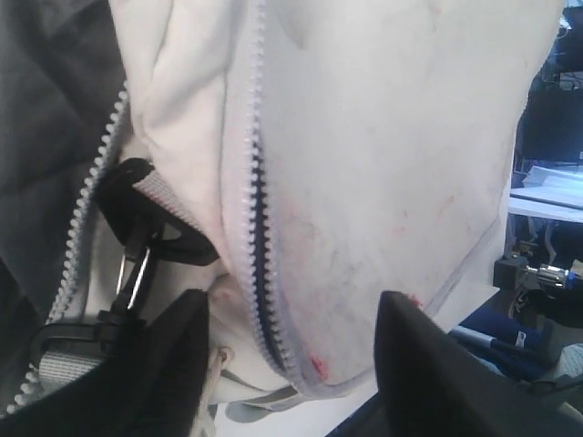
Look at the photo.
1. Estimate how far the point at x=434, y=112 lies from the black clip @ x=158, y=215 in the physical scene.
The vector from the black clip @ x=158, y=215 to the point at x=434, y=112 has a length of 7.2 in.
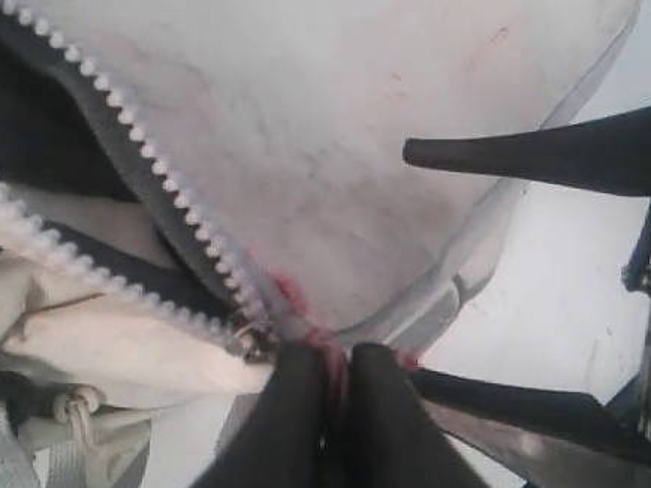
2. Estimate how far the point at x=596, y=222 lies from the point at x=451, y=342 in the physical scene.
The vector from the point at x=451, y=342 to the point at x=596, y=222 has a length of 6.3 in.
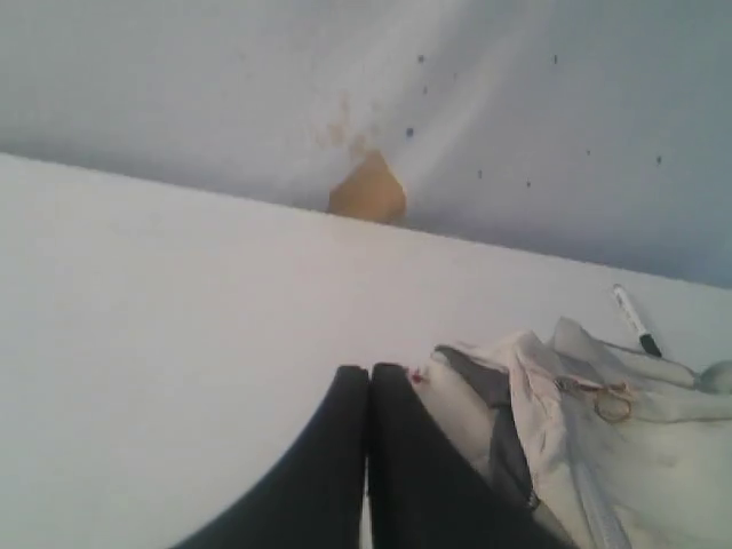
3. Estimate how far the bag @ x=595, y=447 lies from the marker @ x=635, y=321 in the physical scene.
The vector from the marker @ x=635, y=321 to the bag @ x=595, y=447 has a length of 13.8 in.
